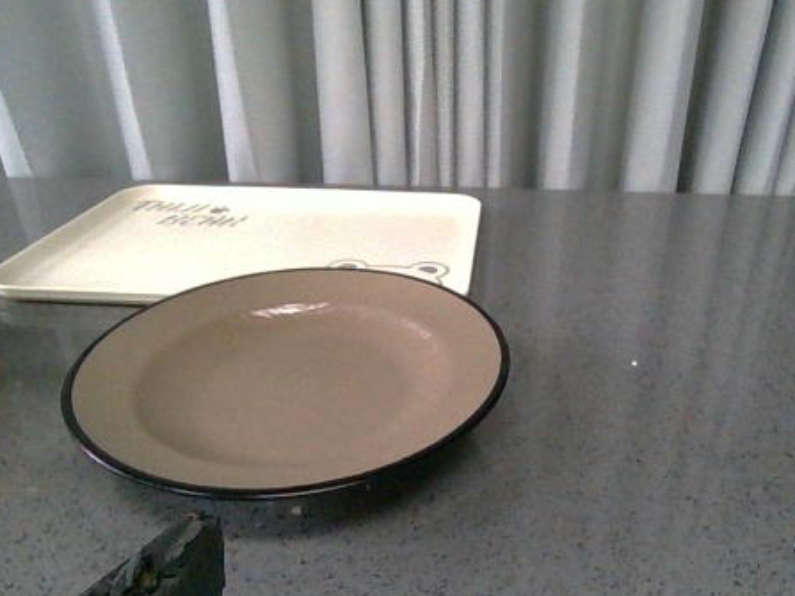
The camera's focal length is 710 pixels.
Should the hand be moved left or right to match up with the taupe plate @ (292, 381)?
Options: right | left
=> left
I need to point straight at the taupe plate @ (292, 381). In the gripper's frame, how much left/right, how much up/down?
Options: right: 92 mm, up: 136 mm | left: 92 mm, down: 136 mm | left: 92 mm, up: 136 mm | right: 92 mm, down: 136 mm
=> left: 92 mm, down: 136 mm
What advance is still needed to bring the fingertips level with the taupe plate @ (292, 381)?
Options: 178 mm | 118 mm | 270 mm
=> 270 mm
